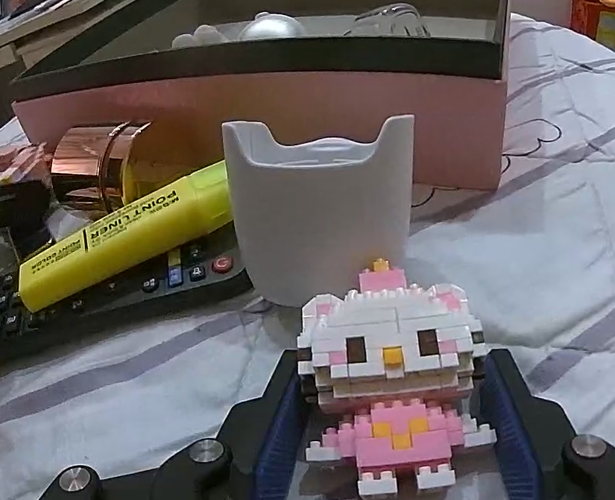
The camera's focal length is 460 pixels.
(1) From the point at (287, 138), how far is the point at (341, 99)?
Options: 1.4 centimetres | 3.1 centimetres
Solution: 3.1 centimetres
(2) The point at (204, 54) to the point at (265, 147), how far?
Options: 7.4 centimetres | 12.0 centimetres
Solution: 7.4 centimetres
(3) What is the distance between the camera and the point at (341, 99)?
Options: 16.1 centimetres | 28.4 centimetres | 9.1 centimetres
Solution: 16.1 centimetres
(4) The point at (36, 480) — depth?
Options: 11.0 centimetres | 5.5 centimetres
Solution: 11.0 centimetres
